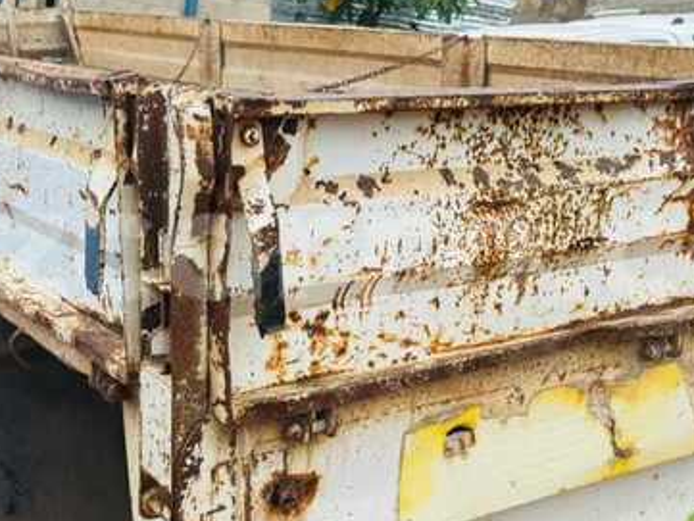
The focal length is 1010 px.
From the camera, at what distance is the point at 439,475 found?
158 cm

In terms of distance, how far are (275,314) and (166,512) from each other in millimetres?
311

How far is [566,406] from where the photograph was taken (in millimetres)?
1705

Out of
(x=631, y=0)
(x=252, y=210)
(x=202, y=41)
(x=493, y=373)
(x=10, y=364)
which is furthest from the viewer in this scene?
(x=631, y=0)

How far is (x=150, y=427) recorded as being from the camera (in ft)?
4.62

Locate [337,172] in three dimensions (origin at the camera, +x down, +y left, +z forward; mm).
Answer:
(-123, 14, 1393)

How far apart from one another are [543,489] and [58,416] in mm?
1317

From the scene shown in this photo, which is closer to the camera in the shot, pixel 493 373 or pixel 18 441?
pixel 493 373

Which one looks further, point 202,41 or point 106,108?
point 202,41

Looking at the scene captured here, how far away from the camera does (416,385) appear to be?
1.52 m

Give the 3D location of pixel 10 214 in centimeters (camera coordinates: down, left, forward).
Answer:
(-9, 64, 189)

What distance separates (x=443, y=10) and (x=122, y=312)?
1206 centimetres

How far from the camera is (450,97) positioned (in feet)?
4.71

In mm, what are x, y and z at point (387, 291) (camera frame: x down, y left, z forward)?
(44, -59, 1469)

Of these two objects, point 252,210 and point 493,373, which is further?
point 493,373

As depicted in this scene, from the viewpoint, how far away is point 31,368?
2.43 meters

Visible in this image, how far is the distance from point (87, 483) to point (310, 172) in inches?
58.6

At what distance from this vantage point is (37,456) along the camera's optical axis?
248 cm

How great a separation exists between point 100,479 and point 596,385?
4.51ft

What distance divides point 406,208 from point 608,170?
40cm

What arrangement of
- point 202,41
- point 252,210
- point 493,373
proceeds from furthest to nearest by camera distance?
point 202,41 > point 493,373 > point 252,210

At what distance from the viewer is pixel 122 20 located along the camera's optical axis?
531cm

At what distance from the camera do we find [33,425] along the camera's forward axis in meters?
2.48
